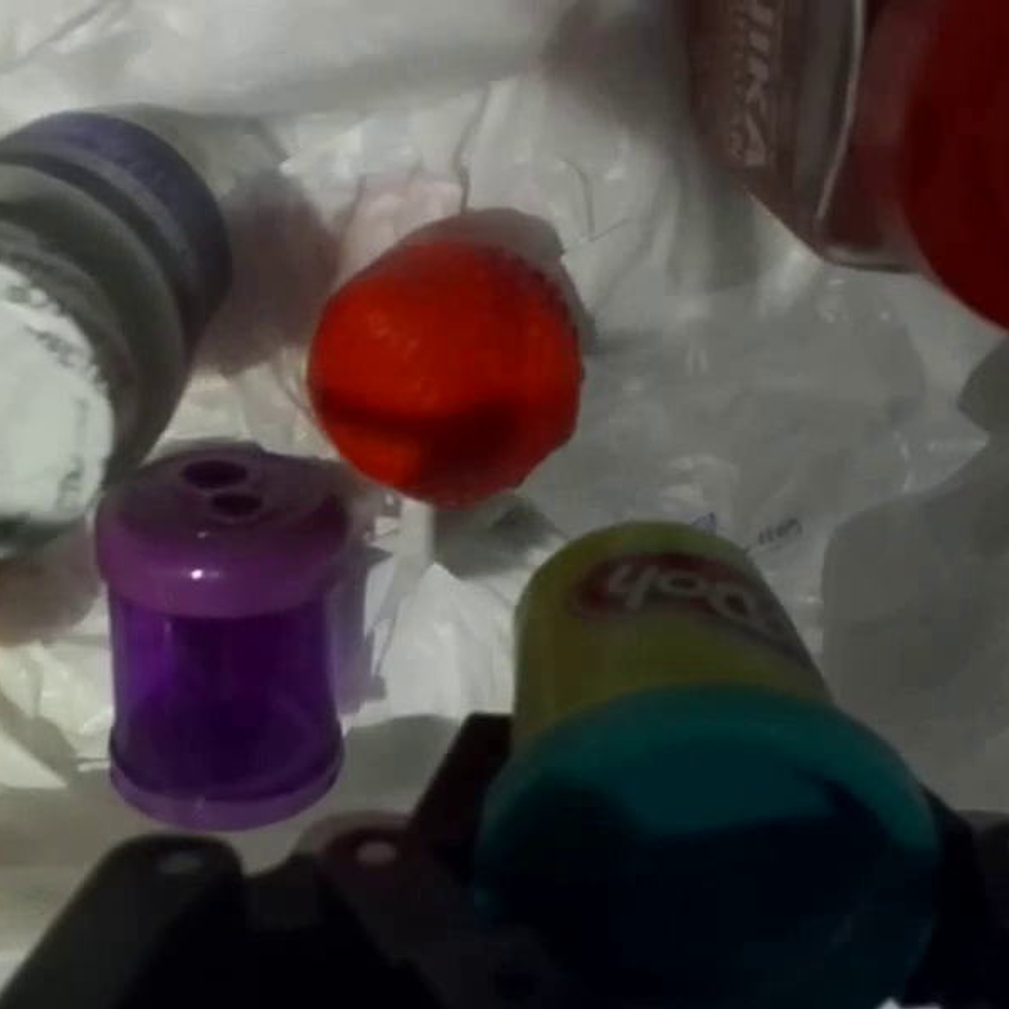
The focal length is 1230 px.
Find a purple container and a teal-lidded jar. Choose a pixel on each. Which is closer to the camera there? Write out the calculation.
Purple container: pixel (222, 523), depth ≈ 20.7 cm
Teal-lidded jar: pixel (708, 821), depth ≈ 12.5 cm
Depths: 12.5 < 20.7
Answer: teal-lidded jar
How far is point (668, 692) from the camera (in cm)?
12.6
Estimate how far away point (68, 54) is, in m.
0.205
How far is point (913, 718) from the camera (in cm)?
23.2
